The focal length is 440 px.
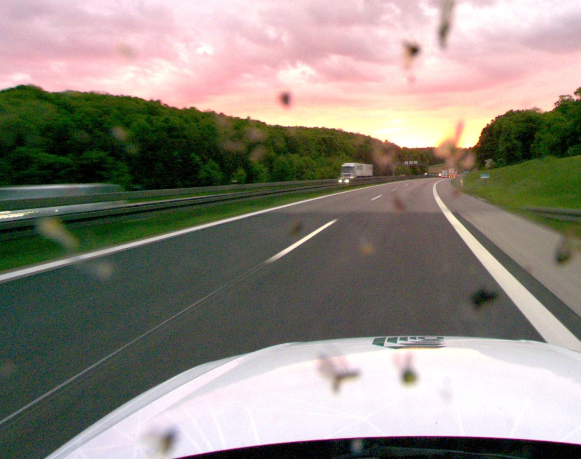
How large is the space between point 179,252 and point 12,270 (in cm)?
262

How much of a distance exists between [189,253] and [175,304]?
4.03 meters

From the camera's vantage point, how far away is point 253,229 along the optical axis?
45.2 ft

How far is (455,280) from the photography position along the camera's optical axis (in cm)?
610

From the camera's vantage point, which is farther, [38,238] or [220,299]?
[38,238]

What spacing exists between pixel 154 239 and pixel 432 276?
8054mm

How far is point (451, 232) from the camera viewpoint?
1082 centimetres

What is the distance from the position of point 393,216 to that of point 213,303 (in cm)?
1094

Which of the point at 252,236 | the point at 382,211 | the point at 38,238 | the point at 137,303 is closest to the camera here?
the point at 137,303

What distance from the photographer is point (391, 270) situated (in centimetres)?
706

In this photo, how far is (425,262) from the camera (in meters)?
7.44

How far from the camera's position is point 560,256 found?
7107 millimetres

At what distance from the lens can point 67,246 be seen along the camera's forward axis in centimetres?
1123

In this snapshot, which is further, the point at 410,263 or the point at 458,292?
the point at 410,263

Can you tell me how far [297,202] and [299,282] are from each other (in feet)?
62.1

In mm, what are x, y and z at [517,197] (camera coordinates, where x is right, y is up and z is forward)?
(10121, 1258, 17818)

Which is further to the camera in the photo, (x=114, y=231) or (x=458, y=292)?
(x=114, y=231)

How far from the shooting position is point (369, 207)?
67.6ft

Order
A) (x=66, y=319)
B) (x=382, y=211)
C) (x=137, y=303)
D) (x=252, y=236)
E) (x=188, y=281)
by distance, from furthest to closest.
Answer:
1. (x=382, y=211)
2. (x=252, y=236)
3. (x=188, y=281)
4. (x=137, y=303)
5. (x=66, y=319)

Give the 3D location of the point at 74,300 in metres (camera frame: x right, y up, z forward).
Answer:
(-2.63, -0.84, 6.73)

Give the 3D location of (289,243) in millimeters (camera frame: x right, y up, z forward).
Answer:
(85, -301, 10365)

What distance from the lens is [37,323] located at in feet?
19.2

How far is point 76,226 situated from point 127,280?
149 inches
